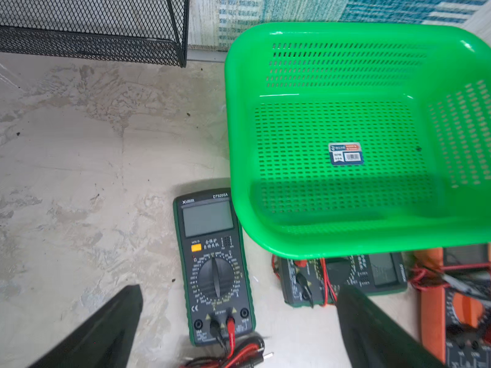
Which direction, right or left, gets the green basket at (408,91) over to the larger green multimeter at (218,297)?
left
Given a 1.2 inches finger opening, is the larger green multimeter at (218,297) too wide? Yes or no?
yes
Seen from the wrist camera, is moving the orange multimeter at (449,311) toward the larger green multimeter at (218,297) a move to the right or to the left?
left
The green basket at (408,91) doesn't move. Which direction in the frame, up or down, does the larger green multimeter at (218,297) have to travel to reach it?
up
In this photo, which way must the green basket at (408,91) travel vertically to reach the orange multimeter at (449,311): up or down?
down
